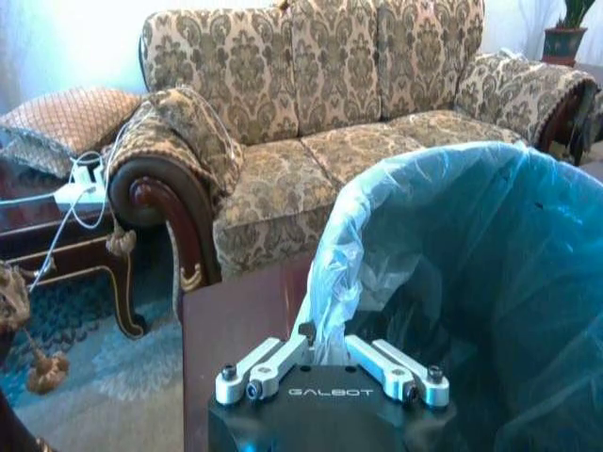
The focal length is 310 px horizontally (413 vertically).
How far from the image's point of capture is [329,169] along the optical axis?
4.577 feet

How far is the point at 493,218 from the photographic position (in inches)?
10.99

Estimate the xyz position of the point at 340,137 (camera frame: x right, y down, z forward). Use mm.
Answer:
(189, -362, 1631)

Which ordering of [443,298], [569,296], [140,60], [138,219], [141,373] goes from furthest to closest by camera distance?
[140,60] → [141,373] → [138,219] → [443,298] → [569,296]

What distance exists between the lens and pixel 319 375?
165mm

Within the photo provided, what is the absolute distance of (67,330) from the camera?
1.42 metres

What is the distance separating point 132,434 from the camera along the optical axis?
108.1 cm

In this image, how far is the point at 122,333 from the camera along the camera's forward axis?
1.38 meters

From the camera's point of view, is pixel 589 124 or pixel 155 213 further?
pixel 589 124

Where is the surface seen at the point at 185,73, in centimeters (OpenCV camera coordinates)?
(-57.9, -55.7, 147.7)

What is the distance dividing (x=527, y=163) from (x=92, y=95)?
169.2cm

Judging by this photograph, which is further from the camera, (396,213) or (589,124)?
(589,124)

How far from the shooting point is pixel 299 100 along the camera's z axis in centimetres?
168.2

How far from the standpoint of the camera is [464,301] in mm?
321

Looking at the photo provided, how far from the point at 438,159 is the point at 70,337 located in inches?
66.67

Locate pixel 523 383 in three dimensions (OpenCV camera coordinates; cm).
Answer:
(21.0, 11.3, 29.1)

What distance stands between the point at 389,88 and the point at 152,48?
50.32 inches

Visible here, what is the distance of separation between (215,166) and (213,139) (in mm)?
83

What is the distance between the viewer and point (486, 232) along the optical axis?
0.28 metres

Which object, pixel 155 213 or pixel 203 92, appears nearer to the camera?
pixel 155 213

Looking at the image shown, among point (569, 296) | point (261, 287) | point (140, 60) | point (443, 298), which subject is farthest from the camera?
point (140, 60)

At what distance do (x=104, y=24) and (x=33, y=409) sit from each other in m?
1.36

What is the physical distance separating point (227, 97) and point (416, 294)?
4.755ft
